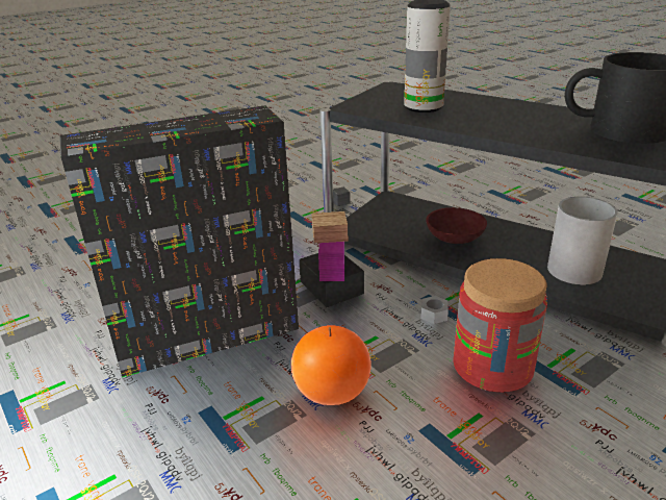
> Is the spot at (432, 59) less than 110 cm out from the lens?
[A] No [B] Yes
[B]
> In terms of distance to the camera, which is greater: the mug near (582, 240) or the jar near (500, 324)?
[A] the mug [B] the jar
[A]
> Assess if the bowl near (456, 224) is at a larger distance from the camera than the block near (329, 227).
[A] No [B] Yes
[B]
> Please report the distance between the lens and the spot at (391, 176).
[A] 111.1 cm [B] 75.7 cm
[A]
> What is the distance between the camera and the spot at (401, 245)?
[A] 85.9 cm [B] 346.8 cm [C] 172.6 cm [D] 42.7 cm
[A]
